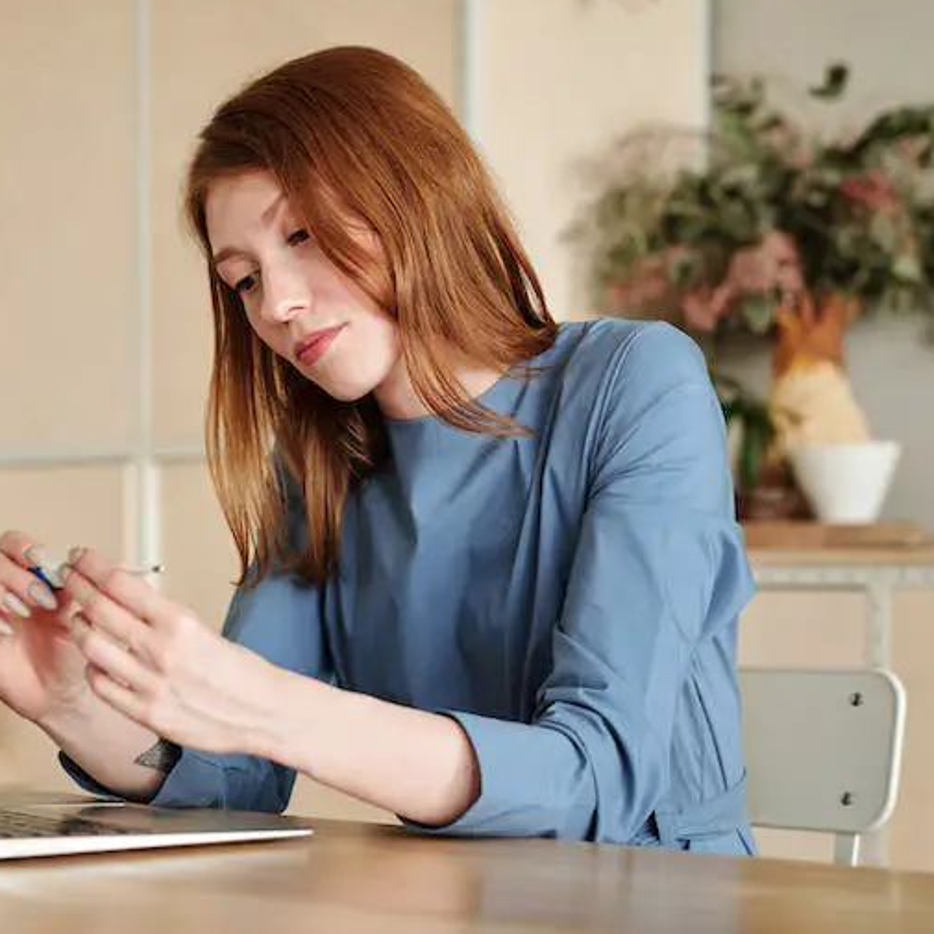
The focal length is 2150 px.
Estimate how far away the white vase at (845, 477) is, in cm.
334.8
